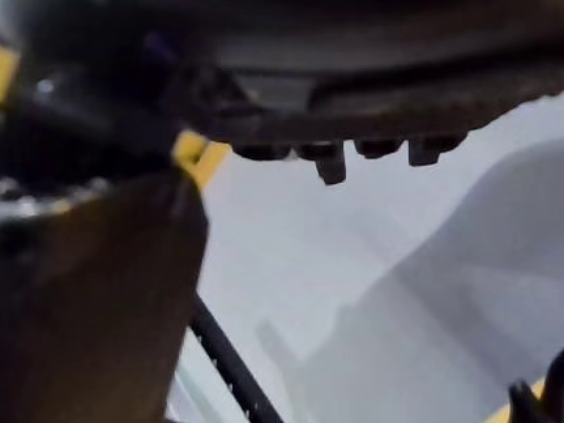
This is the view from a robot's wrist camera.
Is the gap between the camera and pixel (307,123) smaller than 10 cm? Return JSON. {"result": true}
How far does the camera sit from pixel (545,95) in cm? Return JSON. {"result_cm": 6}
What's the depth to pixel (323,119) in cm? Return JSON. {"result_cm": 6}
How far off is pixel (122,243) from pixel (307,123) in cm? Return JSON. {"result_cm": 3}
